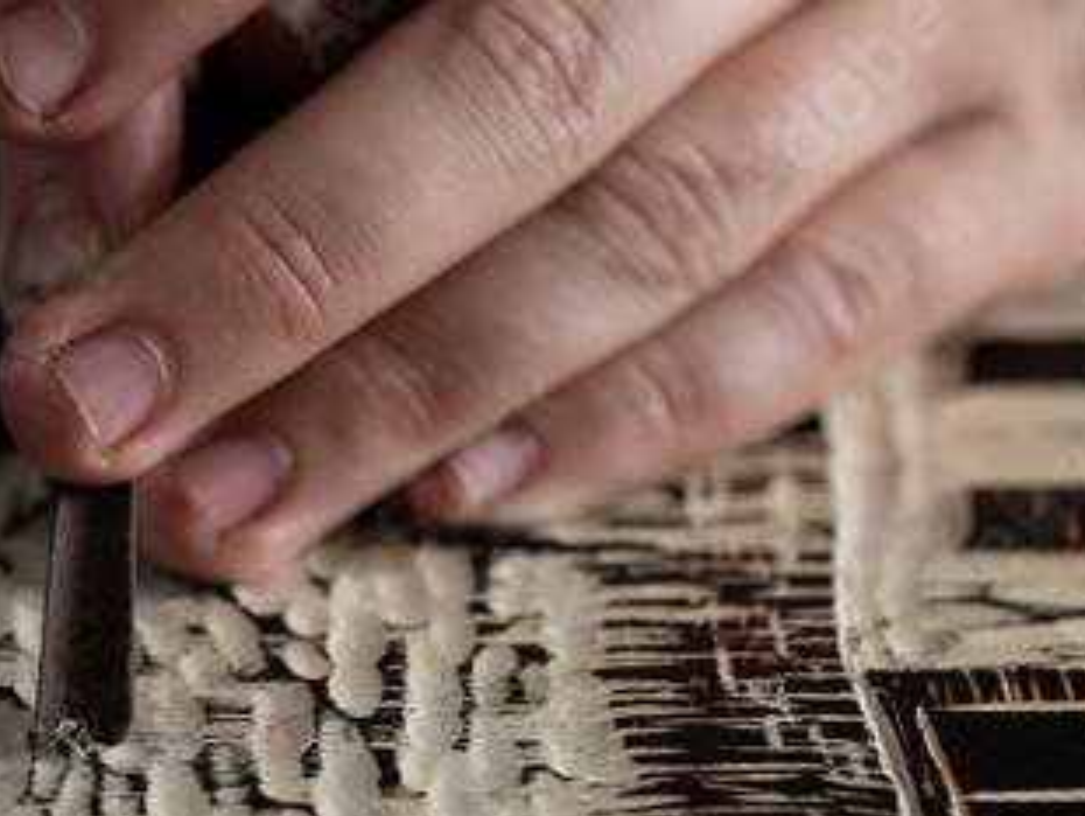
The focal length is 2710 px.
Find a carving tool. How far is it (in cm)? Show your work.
Position in the image: (89, 618)
Endpoints: (82, 747), (96, 488)
Size in the image = √((96 − 82)² + (747 − 488)²) = 259 px
Actual size ≈ 2.4 cm
Distance from the camera = focal length × actual size ÷ size in the image = 2710 × 2.4 ÷ 259 = 25.1 cm
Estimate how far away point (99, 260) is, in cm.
26.8
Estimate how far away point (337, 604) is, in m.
0.27
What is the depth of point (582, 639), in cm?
26.4
